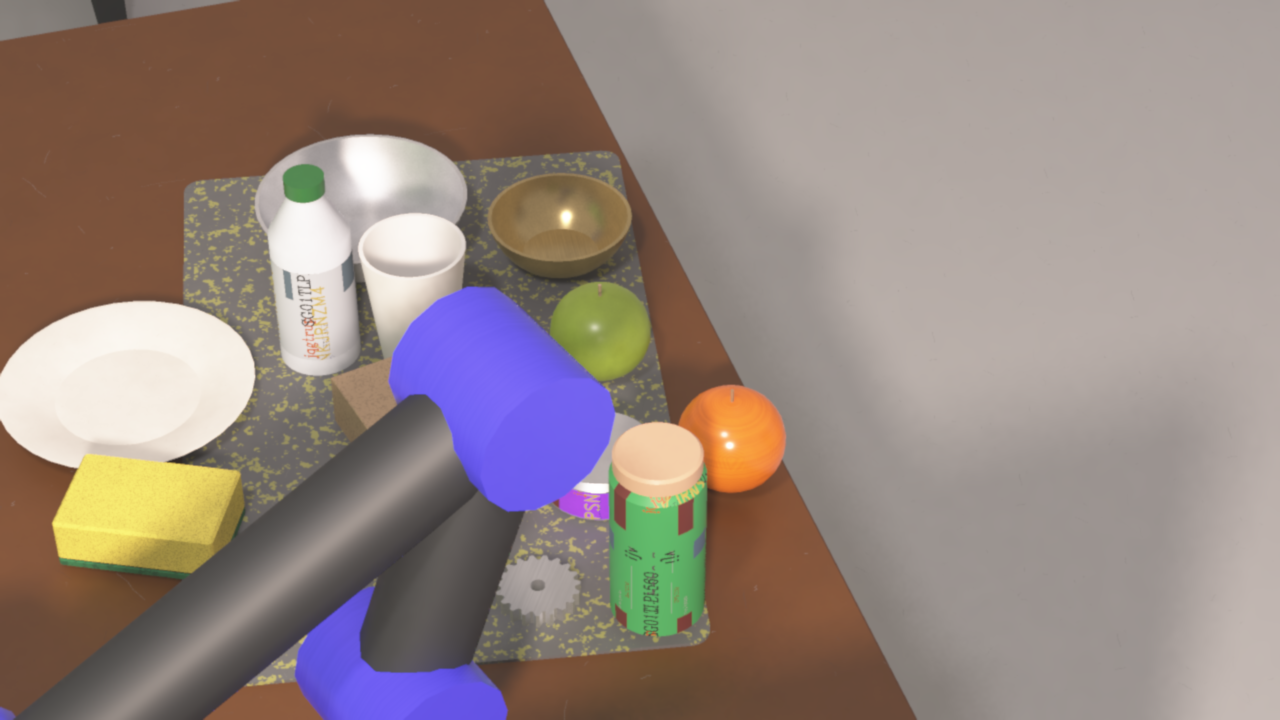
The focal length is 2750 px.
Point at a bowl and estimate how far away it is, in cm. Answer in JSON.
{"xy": [559, 223], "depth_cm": 219.4}
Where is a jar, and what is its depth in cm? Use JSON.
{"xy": [657, 529], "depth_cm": 178.7}
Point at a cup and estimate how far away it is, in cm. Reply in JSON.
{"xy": [409, 270], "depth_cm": 207.1}
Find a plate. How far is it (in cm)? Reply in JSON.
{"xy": [126, 383], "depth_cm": 205.3}
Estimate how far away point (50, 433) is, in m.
2.00
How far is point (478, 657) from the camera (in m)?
1.85
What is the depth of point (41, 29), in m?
3.74
